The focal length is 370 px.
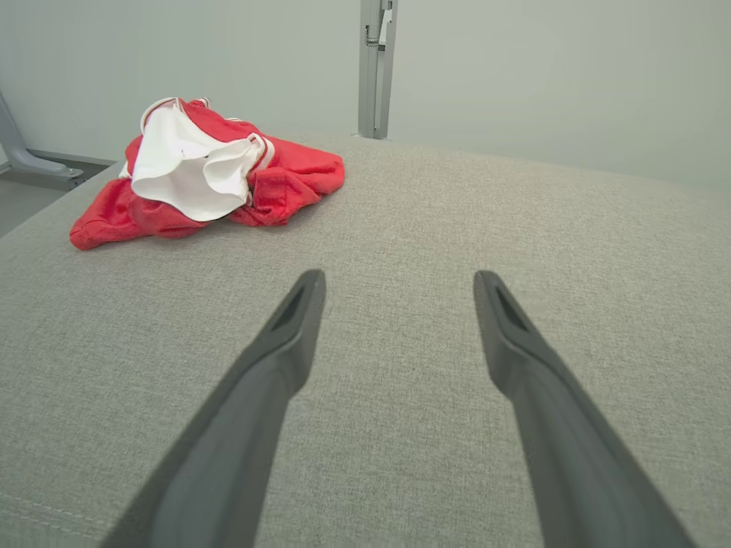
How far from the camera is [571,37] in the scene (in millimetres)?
603

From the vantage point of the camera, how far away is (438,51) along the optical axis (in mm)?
663

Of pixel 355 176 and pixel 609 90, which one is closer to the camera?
pixel 355 176

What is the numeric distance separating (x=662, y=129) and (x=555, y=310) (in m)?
0.662

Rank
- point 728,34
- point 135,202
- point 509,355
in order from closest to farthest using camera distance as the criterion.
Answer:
1. point 509,355
2. point 135,202
3. point 728,34

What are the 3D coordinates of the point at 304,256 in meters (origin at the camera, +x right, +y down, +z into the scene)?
(-0.046, -0.013, 0.287)

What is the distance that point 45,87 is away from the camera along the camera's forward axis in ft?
2.797

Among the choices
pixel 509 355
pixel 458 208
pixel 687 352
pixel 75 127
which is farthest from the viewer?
pixel 75 127

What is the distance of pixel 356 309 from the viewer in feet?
0.832

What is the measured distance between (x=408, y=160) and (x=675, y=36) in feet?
1.836

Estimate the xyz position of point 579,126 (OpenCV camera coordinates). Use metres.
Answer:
(0.415, -0.286, 0.687)

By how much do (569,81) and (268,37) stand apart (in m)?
0.569

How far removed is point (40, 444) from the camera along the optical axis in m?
0.211

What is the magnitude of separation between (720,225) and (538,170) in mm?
191

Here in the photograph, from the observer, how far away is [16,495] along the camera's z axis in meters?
0.199

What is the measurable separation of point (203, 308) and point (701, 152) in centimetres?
90.0

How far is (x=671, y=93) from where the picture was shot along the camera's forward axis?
61.6 cm

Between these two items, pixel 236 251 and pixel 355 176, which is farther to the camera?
pixel 355 176

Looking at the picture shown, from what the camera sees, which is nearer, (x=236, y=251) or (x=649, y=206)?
(x=236, y=251)

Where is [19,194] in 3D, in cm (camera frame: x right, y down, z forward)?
(-92.2, -21.2, 99.7)

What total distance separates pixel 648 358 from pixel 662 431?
0.047m

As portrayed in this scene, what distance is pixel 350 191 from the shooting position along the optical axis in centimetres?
35.8

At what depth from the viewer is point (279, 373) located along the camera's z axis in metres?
0.077
